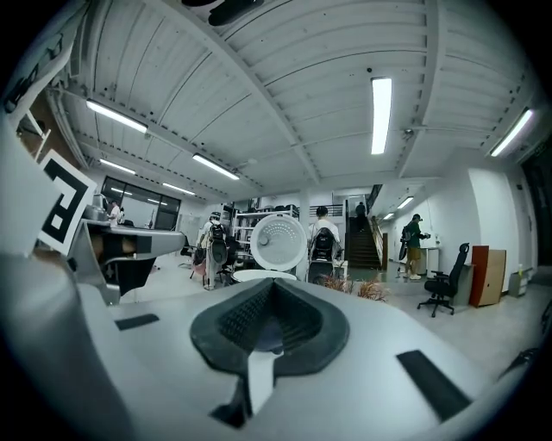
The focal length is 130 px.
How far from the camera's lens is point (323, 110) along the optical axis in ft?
4.770

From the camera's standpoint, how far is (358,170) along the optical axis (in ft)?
8.754

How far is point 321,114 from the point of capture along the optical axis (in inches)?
59.58

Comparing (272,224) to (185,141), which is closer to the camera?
(272,224)

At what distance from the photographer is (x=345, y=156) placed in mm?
2300

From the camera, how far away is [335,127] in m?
1.700

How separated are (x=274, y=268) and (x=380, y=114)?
69.19 inches

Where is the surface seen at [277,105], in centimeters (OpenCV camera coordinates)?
(2.6, -146.6, 144.3)

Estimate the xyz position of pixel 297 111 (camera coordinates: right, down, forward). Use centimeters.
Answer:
(31.7, -145.0, 153.2)

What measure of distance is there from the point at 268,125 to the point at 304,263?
2.787 meters

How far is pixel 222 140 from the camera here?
222.0 centimetres

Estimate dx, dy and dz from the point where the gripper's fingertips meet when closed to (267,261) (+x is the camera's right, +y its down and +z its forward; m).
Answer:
(-0.027, 0.158, 0.463)

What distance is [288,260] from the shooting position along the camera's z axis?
0.556 meters

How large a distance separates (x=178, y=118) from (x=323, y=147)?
2.639 metres

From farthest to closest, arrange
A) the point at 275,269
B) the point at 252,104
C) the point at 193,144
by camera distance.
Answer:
the point at 193,144 → the point at 252,104 → the point at 275,269

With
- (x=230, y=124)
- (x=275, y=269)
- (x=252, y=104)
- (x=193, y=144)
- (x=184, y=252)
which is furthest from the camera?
(x=184, y=252)

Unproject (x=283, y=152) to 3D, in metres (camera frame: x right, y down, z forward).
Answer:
(0.161, -1.251, 2.474)

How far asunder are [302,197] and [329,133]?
1.781 metres

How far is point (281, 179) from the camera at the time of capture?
3544 millimetres

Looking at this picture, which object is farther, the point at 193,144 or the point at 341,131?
the point at 193,144

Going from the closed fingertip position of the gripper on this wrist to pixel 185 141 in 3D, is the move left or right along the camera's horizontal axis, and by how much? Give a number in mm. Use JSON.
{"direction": "left", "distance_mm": 1802}

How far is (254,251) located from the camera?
1.937ft

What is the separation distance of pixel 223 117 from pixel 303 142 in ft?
4.468

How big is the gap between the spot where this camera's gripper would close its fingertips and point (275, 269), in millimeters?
475

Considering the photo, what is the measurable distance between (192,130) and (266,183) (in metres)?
2.419

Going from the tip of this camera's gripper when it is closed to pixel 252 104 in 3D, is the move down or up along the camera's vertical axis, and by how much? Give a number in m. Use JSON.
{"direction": "up", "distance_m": 1.593}

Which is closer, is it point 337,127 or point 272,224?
point 272,224
